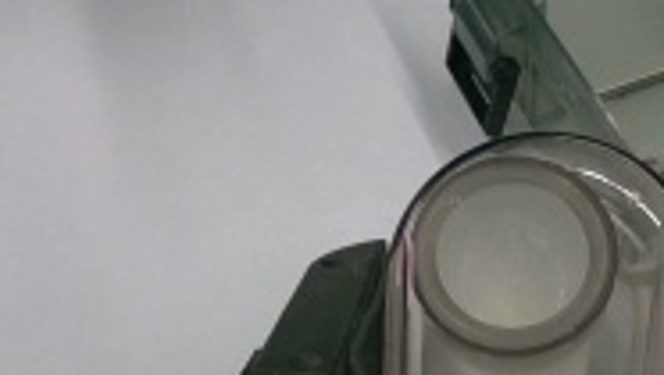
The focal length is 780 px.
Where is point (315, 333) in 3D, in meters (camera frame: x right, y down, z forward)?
(-0.001, 0.014, 0.076)

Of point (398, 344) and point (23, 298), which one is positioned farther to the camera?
point (23, 298)

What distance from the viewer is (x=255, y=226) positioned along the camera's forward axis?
0.628ft

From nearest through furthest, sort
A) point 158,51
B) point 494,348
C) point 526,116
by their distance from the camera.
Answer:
point 494,348, point 526,116, point 158,51

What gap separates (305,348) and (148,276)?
12.2 cm

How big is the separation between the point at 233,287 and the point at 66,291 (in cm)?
3.9

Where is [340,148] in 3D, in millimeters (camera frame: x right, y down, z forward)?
(3, -10, 201)

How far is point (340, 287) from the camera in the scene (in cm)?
8.6

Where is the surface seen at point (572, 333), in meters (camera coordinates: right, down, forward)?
(0.025, 0.015, 0.077)

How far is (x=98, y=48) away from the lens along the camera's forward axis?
0.24 m

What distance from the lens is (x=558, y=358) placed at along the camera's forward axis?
77mm

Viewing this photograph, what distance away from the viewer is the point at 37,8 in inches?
9.90

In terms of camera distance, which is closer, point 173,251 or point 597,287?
point 597,287

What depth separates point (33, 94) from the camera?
0.23m

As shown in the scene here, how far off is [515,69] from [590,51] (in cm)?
2.2

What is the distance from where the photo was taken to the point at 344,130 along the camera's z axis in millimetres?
204

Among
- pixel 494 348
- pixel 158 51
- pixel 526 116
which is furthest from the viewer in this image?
pixel 158 51

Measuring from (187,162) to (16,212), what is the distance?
4.3 centimetres

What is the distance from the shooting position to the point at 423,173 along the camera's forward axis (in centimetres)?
19.2

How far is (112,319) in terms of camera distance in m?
0.18

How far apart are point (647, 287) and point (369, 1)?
0.548 ft

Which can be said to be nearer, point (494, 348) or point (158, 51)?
point (494, 348)

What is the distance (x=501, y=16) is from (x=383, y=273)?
0.10 metres
